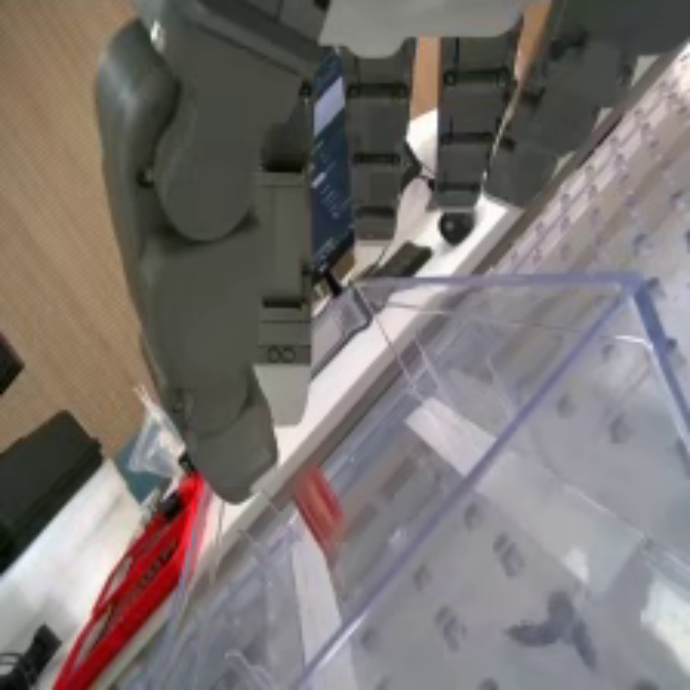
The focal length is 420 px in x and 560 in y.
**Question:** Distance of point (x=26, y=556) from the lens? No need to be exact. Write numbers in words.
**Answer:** Seventy-seven centimetres

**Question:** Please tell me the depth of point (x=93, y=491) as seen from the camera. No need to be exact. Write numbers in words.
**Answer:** One hundred centimetres

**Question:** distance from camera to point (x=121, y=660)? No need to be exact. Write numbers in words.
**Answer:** Fifty-one centimetres

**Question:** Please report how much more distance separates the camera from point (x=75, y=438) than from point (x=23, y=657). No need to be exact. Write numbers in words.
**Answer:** Thirty-five centimetres

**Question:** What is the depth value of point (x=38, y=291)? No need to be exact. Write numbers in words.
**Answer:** Two hundred thirty-four centimetres

